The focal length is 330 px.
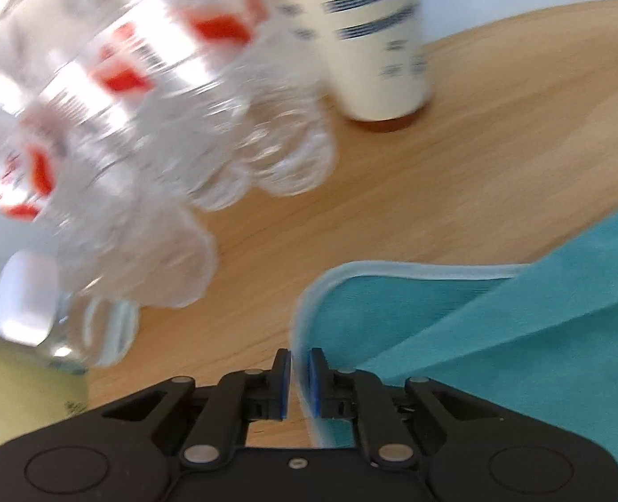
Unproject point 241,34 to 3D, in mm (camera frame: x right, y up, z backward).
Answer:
(-27, 90, -114)

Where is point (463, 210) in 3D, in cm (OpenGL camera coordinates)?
(8.2, 2.3, -16.4)

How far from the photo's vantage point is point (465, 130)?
181 mm

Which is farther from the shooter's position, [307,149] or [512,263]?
[307,149]

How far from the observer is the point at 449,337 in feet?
0.468

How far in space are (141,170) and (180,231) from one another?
1.60 inches

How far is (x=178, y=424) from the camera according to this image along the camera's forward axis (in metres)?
0.072

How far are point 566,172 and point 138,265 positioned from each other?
24.2 cm

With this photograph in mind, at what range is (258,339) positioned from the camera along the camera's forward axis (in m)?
0.181

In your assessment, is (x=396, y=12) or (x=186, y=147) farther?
(x=186, y=147)

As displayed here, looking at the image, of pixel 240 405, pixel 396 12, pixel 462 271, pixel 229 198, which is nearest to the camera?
pixel 240 405

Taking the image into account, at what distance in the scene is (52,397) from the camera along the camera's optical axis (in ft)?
0.690

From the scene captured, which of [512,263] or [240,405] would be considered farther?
[512,263]

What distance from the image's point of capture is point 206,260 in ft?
0.656

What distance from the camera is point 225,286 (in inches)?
8.03

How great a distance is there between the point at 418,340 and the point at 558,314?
73mm

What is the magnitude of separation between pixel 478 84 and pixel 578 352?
180mm

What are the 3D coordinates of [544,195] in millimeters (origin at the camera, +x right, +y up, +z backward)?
(129, 33, -148)

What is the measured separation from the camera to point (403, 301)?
15.9 centimetres

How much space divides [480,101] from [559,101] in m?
0.061

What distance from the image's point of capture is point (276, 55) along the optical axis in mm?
137

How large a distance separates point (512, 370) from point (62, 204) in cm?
25.4

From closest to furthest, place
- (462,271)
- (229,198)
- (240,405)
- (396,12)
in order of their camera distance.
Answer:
(240,405) < (396,12) < (462,271) < (229,198)
